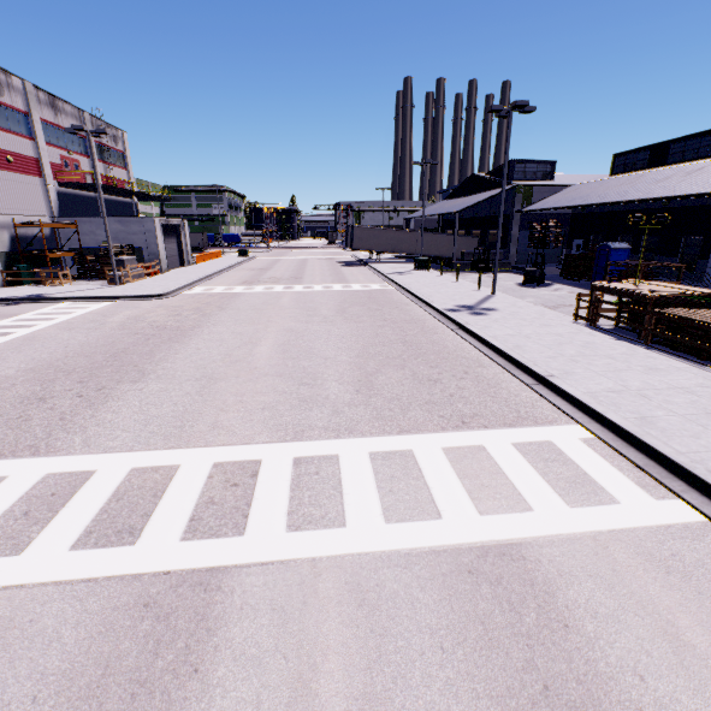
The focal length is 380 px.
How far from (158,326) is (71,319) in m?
5.10

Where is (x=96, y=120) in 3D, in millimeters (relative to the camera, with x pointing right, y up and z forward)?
(-26743, 24332, 39782)

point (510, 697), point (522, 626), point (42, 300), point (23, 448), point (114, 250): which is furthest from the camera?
point (114, 250)

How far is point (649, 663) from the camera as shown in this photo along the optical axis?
3724mm

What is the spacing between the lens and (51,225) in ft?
97.1

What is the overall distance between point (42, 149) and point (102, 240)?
25.8 feet

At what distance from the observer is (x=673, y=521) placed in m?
5.48

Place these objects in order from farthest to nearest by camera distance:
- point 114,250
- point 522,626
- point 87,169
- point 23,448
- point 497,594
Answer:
point 87,169, point 114,250, point 23,448, point 497,594, point 522,626

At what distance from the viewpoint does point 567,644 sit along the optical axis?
3.91 m

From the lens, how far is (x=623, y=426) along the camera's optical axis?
7506 millimetres

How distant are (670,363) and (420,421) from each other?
8.19m

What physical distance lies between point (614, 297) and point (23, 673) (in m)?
27.0

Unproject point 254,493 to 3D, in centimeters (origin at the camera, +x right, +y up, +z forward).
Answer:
(-160, -219, 619)

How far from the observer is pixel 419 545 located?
16.9 ft

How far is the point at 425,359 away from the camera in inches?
489

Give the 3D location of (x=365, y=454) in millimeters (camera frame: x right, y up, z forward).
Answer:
(189, -1834, 7222)

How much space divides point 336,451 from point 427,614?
343cm

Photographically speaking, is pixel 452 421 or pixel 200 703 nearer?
pixel 200 703

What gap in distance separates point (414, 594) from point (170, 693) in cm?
253

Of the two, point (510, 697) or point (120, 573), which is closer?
point (510, 697)

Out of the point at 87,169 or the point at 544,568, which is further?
the point at 87,169

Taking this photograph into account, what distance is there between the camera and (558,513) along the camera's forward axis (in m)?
5.68

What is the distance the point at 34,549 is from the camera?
5.19 meters
